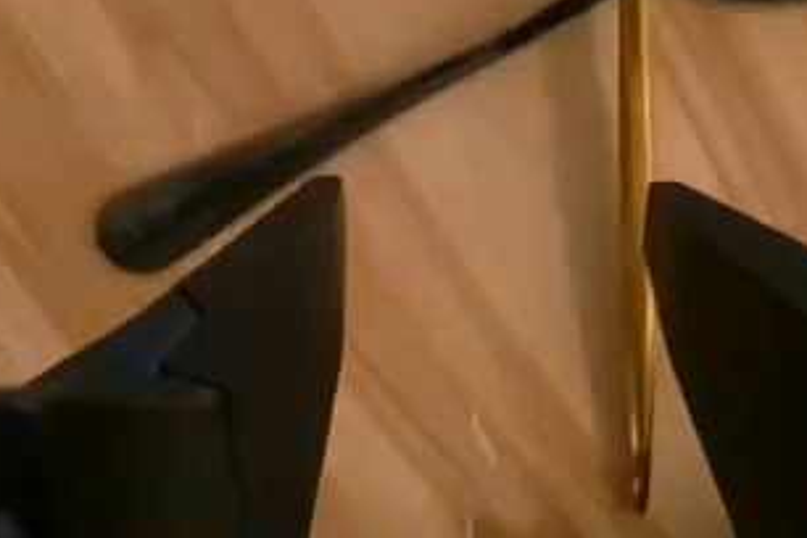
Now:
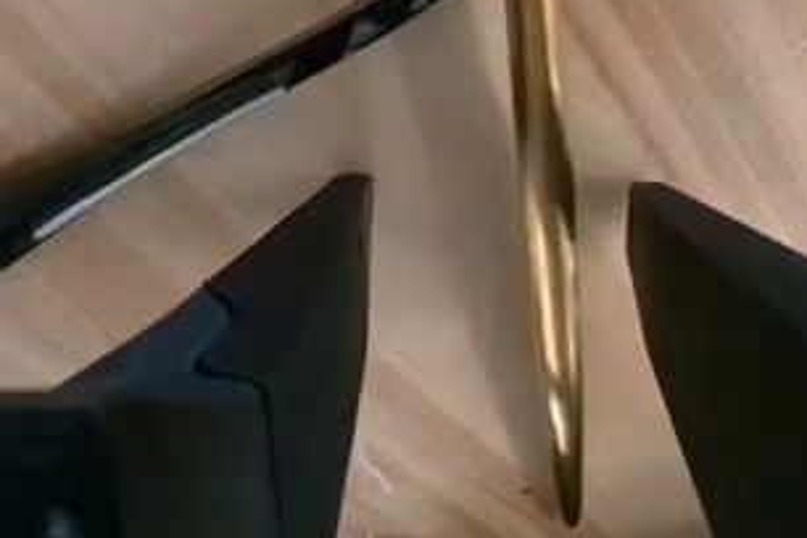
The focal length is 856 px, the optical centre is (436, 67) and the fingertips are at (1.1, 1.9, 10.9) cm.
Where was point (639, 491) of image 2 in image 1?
[694, 480]
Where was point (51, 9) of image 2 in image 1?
[337, 16]
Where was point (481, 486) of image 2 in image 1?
[569, 468]
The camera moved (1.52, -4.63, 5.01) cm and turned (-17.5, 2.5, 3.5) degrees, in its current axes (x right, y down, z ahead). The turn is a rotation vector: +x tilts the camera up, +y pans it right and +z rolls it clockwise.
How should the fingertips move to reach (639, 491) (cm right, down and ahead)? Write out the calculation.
In image 1: (694, 480)
Lens distortion: small
Without the rotation = (694, 480) rotated by (17.5, -2.5, -3.5) degrees = (648, 175)
Parallax in y = 175 - 491 = -316 px
Pixels from centre = 175 - 67 = 108 px
Depth = (focal length · move down - pixels from centre · move ahead) / parallax = (856 · (-4.63) - 108 · 5.01) / (-316) = (-3963.28 - 541.08) / (-316) = -4504.36 / (-316) = 14.3 cm
Right of the camera = (x - centre x) · depth / focal length = (639 - 436) · 14.3 / 856 = 3.4 cm
Down from the camera = (y - centre y) · depth / focal length = (491 - 67) · 14.3 / 856 = 7.1 cm
Offset = (right, down, depth) - fingertips = (3.4, 7.1, 14.3) - (1.1, 1.9, 10.9) = (2.3, 5.2, 3.4) cm
Between the fingers? no
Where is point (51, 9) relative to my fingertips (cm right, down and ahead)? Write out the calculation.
In image 1: (337, 16)
Lens distortion: small
Without the rotation = (337, 16) rotated by (17.5, -2.5, -3.5) degrees = (279, -253)
Parallax in y = -253 - 9 = -262 px
Pixels from centre = -253 - 67 = -320 px
Depth = (focal length · move down - pixels from centre · move ahead) / parallax = (856 · (-4.63) - (-320) · 5.01) / (-262) = (-3963.28 - (-1603.2)) / (-262) = -2360.08 / (-262) = 9.0 cm
Right of the camera = (x - centre x) · depth / focal length = (51 - 436) · 9.0 / 856 = -4.0 cm
Down from the camera = (y - centre y) · depth / focal length = (9 - 67) · 9.0 / 856 = -0.6 cm
Offset = (right, down, depth) - fingertips = (-4.0, -0.6, 9.0) - (1.1, 1.9, 10.9) = (-5.1, -2.5, -1.9) cm
Between the fingers? no
